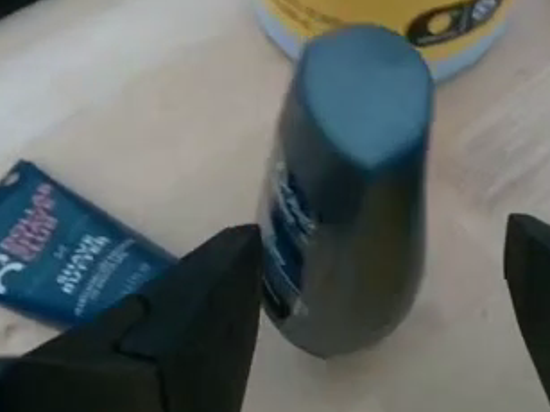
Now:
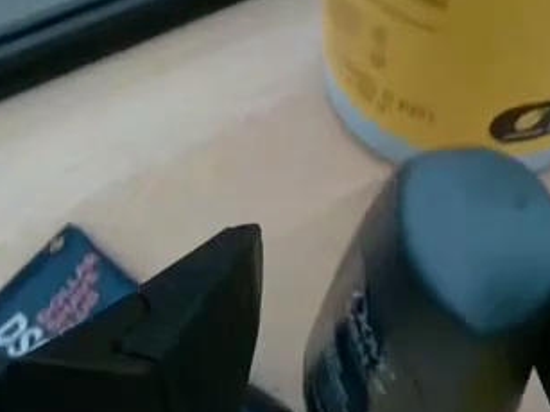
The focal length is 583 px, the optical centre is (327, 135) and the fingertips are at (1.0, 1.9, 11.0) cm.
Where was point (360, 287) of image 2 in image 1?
[281, 158]
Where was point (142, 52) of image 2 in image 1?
out of view
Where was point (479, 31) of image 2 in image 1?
out of view
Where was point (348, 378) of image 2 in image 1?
[282, 245]
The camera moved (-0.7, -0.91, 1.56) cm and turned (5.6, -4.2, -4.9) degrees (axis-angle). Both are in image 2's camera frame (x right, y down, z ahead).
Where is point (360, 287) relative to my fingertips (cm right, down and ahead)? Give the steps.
In image 1: (281, 158)
Lens distortion: small
With the camera's turn undone = (281, 158) rotated by (-5.6, 4.2, 4.9) degrees = (319, 213)
Parallax in y = 213 - 287 = -74 px
Pixels from centre = 213 - 135 = 78 px
Depth = (focal length * move down - pixels from centre * move ahead) / parallax = (583 * (-0.91) - 78 * 1.56) / (-74) = (-530.53 - 121.68) / (-74) = -652.21 / (-74) = 8.8 cm
Right of the camera = (x - centre x) * depth / focal length = (360 - 327) * 8.8 / 583 = 0.5 cm
Down from the camera = (y - centre y) * depth / focal length = (287 - 135) * 8.8 / 583 = 2.3 cm
Offset = (right, down, depth) - fingertips = (0.5, 2.3, 8.8) - (1.0, 1.9, 11.0) = (-0.5, 0.4, -2.2) cm
If I closed now, would that point be between the fingertips? yes
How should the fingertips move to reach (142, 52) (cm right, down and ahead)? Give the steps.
In image 1: out of view, so can't triangulate
Depth ~ 24.5 cm
Right of the camera = (x - centre x) * depth / focal length = (142 - 327) * 24.5 / 583 = -7.8 cm
Down from the camera = (y - centre y) * depth / focal length = (52 - 135) * 24.5 / 583 = -3.5 cm
Offset = (right, down, depth) - fingertips = (-7.8, -3.5, 24.5) - (1.0, 1.9, 11.0) = (-8.8, -5.4, 13.5) cm
If I closed now, would that point be between the fingertips? no
